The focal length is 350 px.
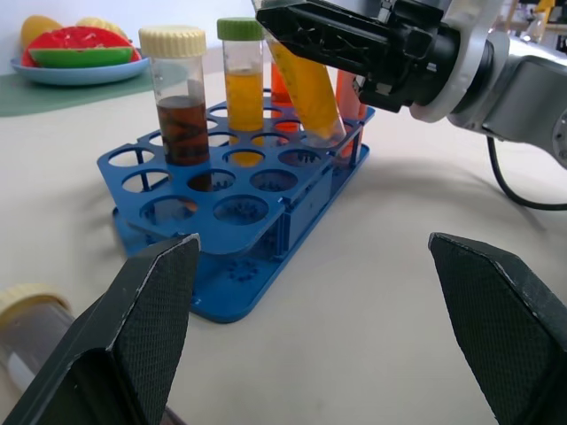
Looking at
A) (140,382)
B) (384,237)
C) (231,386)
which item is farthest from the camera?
(384,237)

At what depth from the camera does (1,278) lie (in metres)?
0.192

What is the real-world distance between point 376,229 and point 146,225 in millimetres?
149

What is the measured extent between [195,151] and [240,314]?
102 mm

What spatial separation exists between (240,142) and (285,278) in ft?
0.349

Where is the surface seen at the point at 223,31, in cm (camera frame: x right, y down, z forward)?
(-3.9, -12.0, 22.8)

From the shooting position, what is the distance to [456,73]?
0.195 meters

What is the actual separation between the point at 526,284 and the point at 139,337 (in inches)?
2.95

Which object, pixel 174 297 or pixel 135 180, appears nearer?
pixel 174 297

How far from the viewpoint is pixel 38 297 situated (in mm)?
146

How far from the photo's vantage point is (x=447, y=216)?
0.257 meters

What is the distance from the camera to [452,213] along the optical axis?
260 mm

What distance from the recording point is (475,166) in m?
0.324

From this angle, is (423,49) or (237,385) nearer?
(237,385)

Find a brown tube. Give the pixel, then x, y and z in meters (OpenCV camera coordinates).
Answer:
(182,101), at (-0.057, -0.063, 0.194)

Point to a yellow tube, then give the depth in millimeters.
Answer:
[306, 84], 219 millimeters

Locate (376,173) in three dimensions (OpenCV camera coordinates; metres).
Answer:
(0.081, -0.035, 0.308)

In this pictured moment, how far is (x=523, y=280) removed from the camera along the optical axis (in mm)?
69

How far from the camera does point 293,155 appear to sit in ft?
0.785
